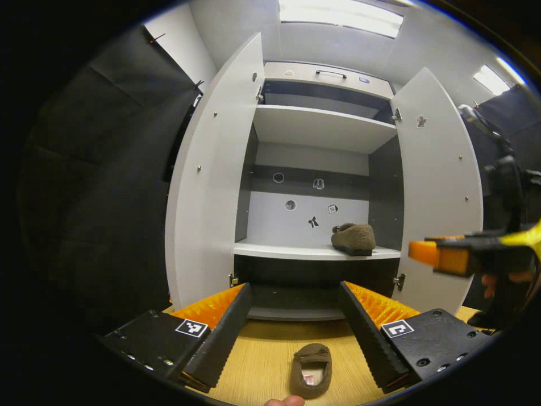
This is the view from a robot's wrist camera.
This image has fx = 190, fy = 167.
Q: Need the closer of the spot at (326, 152) and the spot at (258, 92) to the camera. Reply in plain English.
A: Between the spot at (326, 152) and the spot at (258, 92), the one that comes first in depth is the spot at (258, 92).
Q: Need the closer of the spot at (390, 256) and the spot at (356, 122) to the camera. Reply in plain English.
A: Between the spot at (390, 256) and the spot at (356, 122), the one that comes first in depth is the spot at (390, 256).
Q: Need the closer of the spot at (336, 161) and the spot at (447, 169) to the camera. Reply in plain English.
A: Between the spot at (336, 161) and the spot at (447, 169), the one that comes first in depth is the spot at (447, 169).
Q: How far does the spot at (356, 122) sit from the spot at (258, 92)? In cm, please. Reply in plain English.
A: The spot at (258, 92) and the spot at (356, 122) are 36.7 centimetres apart.
